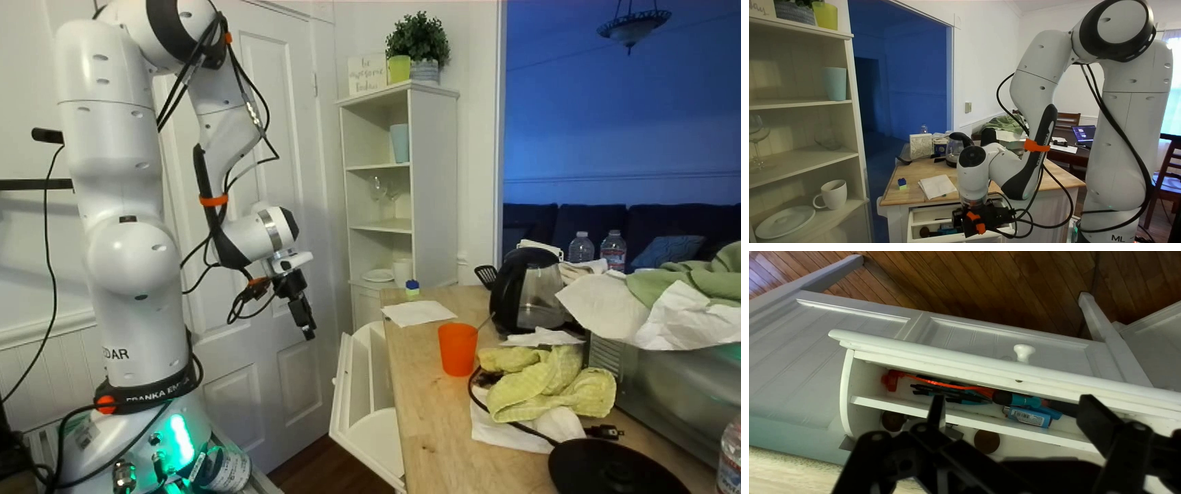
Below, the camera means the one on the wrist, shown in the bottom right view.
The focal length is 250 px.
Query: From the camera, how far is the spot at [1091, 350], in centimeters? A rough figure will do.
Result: Depth: 57 centimeters.
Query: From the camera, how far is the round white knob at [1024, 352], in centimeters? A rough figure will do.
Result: I'd say 33 centimeters.
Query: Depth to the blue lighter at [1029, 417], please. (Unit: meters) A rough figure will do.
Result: Looks like 0.45 meters.
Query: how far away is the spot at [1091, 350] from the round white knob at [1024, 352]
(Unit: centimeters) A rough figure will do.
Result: Best guess: 32 centimeters.
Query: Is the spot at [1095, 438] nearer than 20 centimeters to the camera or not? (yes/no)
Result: yes
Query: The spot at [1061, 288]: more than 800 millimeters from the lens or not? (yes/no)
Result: yes
